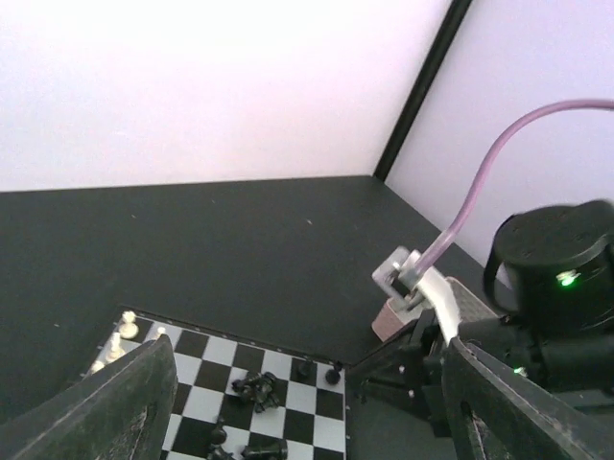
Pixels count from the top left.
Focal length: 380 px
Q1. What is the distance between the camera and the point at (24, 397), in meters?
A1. Roughly 0.330 m.

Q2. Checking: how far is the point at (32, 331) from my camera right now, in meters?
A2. Maybe 0.380 m.

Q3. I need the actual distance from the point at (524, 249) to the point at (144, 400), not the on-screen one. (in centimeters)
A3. Best guess: 21.3 cm.

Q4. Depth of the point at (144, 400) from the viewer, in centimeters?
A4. 7.9 cm.

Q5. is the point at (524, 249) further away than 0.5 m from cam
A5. No.

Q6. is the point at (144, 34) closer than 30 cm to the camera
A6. No.

